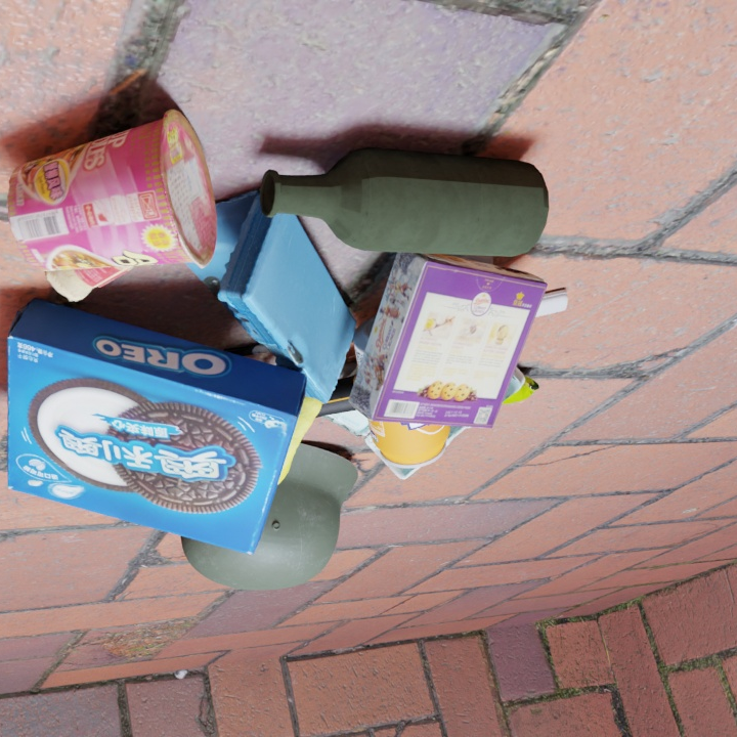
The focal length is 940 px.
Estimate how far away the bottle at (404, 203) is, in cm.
66.8
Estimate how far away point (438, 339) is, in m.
0.798
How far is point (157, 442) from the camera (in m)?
0.781
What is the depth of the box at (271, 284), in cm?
77.5
